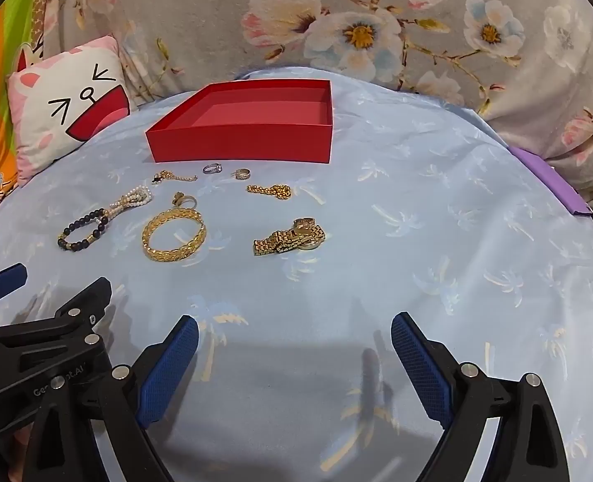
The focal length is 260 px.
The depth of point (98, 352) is 7.2 centimeters.
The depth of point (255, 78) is 50.4 centimeters.
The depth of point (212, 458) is 8.5 centimeters.
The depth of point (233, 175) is 27.0 centimeters.
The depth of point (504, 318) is 13.9 centimeters.
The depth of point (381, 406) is 10.7 centimeters.
